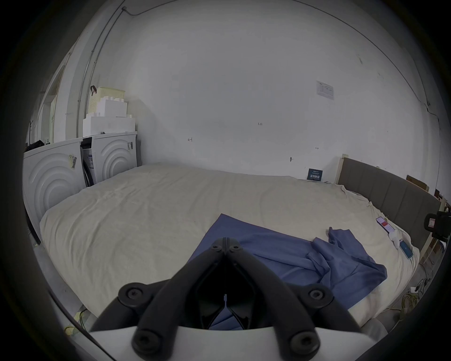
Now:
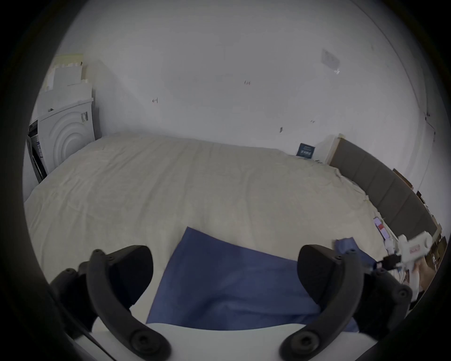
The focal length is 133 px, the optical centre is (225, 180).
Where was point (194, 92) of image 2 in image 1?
[220, 133]
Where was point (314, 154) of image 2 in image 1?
[322, 177]
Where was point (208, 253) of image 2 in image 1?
[233, 226]
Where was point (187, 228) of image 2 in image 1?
[221, 214]
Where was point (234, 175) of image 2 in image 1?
[252, 192]
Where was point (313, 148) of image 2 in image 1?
[321, 171]
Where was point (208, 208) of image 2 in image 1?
[234, 207]
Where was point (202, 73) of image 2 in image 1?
[225, 119]
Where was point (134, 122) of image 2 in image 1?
[172, 156]
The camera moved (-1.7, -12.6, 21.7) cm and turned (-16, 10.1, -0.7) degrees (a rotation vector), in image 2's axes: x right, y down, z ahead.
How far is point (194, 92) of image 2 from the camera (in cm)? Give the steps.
Same point in image 1: (220, 133)
Lens distortion: too large to triangulate
Depth ≈ 77.1 cm
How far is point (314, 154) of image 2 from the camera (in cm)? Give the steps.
Same point in image 1: (322, 177)
Lens distortion: too large to triangulate
Depth ≈ 105.6 cm
